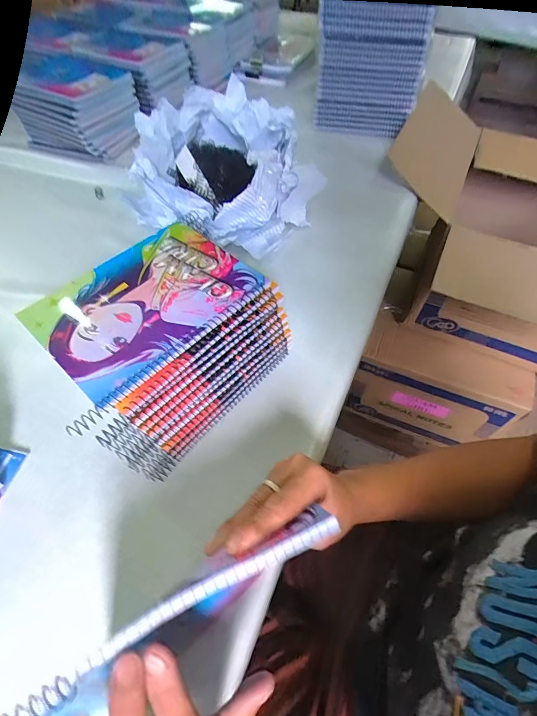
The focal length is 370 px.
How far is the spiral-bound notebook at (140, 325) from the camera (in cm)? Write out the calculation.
Edges: (59, 366), (229, 253)
Physical size ~ 19.5 cm
Size in pixels = sqrt((229 - 59)**2 + (366 - 253)**2) = 204 px
Distance = focal length * physical size / size in pixels = 370 * 19.5 / 204 = 35.4 cm
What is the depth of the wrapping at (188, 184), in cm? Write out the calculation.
Edges: (131, 177), (324, 177)
Physical size ~ 32.2 cm
Size in pixels = 324 - 131 = 193 px
Distance = focal length * physical size / size in pixels = 370 * 32.2 / 193 = 61.7 cm
